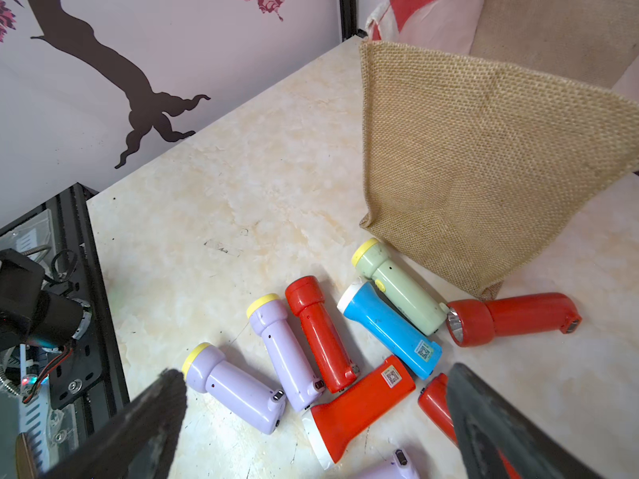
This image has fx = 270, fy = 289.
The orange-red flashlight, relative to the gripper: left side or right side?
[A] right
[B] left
A
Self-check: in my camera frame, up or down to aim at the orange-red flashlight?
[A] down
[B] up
A
